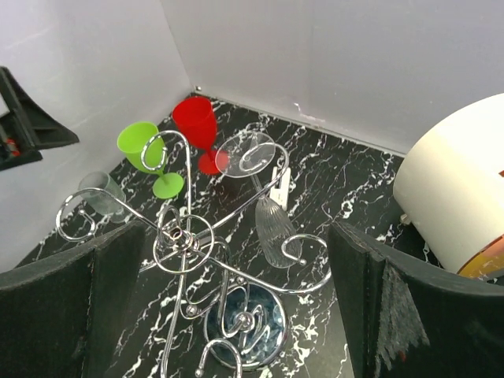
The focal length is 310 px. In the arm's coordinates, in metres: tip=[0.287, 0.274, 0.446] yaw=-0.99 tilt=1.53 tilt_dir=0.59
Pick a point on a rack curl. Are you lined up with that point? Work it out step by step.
Rack curl: pixel (193, 248)
Going straight down, the gripper lands at: (292, 364)
Error right in the image ≈ -0.061 m
Error up in the image ≈ 0.048 m
Image right, in the arm's axes = (cos(yaw), sin(yaw)) = (cos(-0.99), sin(-0.99)) = (0.549, -0.836)
Image up, in the arm's axes = (-sin(yaw), cos(yaw)) = (0.836, 0.549)
Move = error right × image right + error up × image up = -0.061 × (0.549, -0.836) + 0.048 × (0.836, 0.549) = (0.007, 0.077) m
New position = tip + move = (0.287, 0.274) + (0.007, 0.077) = (0.294, 0.351) m
Distance to move = √(0.007² + 0.077²) = 0.077 m
Lined up (within 0.02 m)? 0.077 ≥ 0.02, so no
